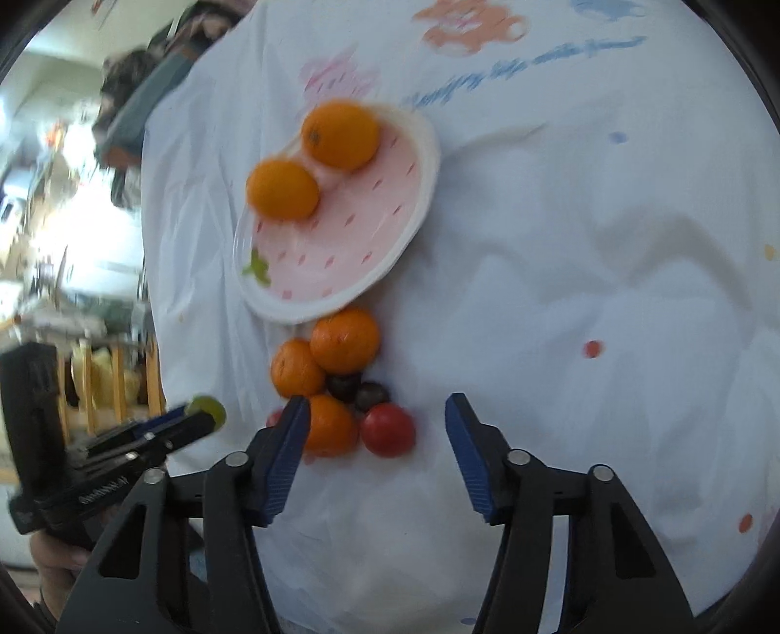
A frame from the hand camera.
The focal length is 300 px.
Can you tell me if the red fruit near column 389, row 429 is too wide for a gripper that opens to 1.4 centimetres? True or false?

True.

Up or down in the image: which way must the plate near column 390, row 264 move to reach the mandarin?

Down.

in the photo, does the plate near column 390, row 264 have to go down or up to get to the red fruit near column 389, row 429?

Down.

